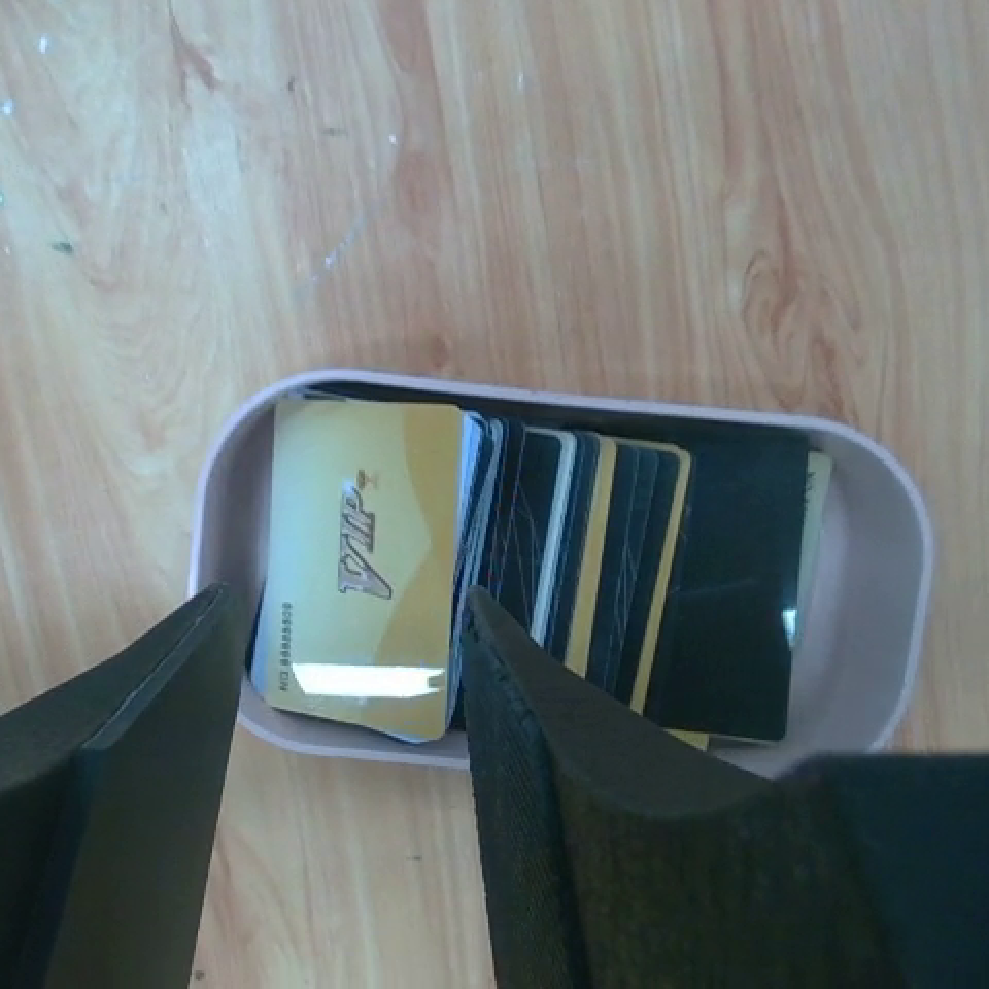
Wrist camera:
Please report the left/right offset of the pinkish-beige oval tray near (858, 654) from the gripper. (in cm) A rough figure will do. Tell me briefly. That's 14 cm right.
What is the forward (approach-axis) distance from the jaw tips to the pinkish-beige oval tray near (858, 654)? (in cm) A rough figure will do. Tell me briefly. 4 cm more.
